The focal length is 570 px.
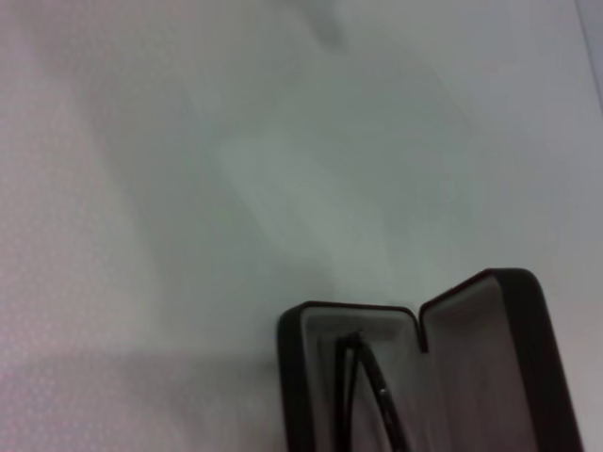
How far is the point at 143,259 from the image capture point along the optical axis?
0.192 meters

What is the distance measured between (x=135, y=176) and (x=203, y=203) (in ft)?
0.087

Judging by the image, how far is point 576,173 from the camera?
1.333 feet

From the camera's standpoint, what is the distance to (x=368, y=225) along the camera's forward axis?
10.34 inches

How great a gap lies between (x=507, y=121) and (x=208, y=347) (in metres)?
0.265

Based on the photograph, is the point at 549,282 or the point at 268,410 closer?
the point at 268,410

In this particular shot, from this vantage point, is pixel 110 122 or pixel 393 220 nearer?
pixel 110 122

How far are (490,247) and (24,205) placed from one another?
232 mm

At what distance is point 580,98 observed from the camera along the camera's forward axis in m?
0.460

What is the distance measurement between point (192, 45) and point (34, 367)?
13.8cm

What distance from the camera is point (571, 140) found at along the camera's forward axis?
16.52 inches

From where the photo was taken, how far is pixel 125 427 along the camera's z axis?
17.1 centimetres

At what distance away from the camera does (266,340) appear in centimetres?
21.0

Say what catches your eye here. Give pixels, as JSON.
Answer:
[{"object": "case", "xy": [291, 378]}, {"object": "glasses", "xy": [379, 384]}]

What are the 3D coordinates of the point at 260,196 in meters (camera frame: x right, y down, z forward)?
(-0.019, -0.013, 0.231)

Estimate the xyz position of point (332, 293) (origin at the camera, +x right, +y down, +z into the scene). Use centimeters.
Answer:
(1.0, 2.7, 23.6)

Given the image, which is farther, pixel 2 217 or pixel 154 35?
pixel 154 35

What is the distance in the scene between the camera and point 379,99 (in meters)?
0.299
